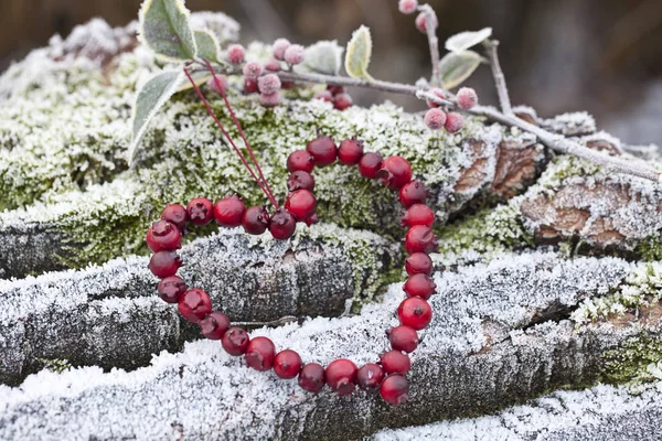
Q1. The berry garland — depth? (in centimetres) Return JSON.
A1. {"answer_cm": 34.7}

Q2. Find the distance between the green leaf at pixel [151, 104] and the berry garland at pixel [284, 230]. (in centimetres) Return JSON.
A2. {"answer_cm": 6.4}

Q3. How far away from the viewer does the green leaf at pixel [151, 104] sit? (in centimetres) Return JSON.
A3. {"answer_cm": 35.5}

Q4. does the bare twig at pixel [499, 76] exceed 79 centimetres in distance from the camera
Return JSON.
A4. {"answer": false}

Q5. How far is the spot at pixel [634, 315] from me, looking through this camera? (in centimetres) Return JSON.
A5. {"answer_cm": 34.5}

